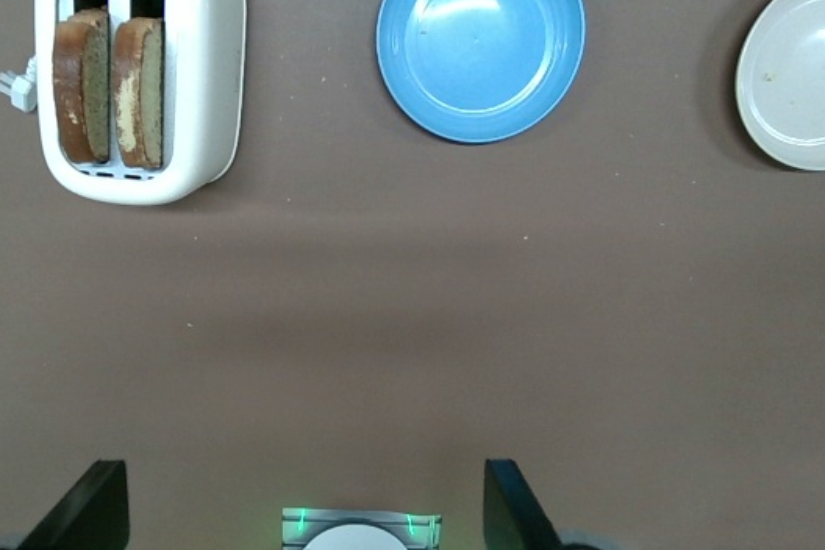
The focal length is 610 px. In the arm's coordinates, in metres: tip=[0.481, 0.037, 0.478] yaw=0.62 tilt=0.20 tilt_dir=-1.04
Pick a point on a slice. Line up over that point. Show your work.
Slice: at (82, 36)
Going straight down, the gripper lands at: (344, 170)
Error right in the picture ≈ -0.169 m
Error up in the picture ≈ 0.127 m
Picture right, in the arm's axes = (cos(yaw), sin(yaw)) = (cos(0.62), sin(0.62)) = (0.814, 0.581)
Picture up, in the arm's axes = (-sin(yaw), cos(yaw)) = (-0.581, 0.814)
Move = error right · picture right + error up · picture up = -0.169 · (0.814, 0.581) + 0.127 · (-0.581, 0.814) = (-0.211, 0.005) m
Goal = tip + move = (0.481, 0.037) + (-0.211, 0.005) = (0.270, 0.042) m
Distance to move = √((-0.211)² + 0.005²) = 0.211 m
Lined up already (within 0.02 m)? 0.211 ≥ 0.02, so no
